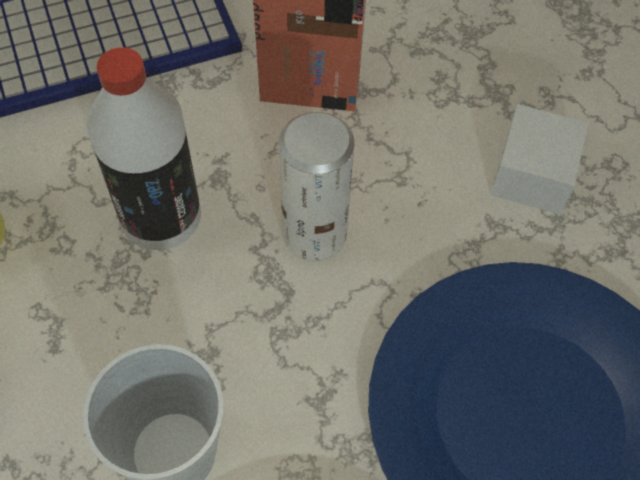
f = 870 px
Which is nearer in depth, the block at pixel (540, 159) or the bottle at pixel (143, 153)?
I'd say the bottle.
How long would a straight line from the bottle at pixel (143, 153) to the cup at pixel (155, 414) be? Use centimeters.
About 18.9 centimetres apart.
The spot at (542, 135) or the can at pixel (315, 184): which one is farther away from the camera?
That would be the spot at (542, 135).
Camera distance of the cup at pixel (155, 414)? Use centimeters.
Estimated at 63.4 centimetres.
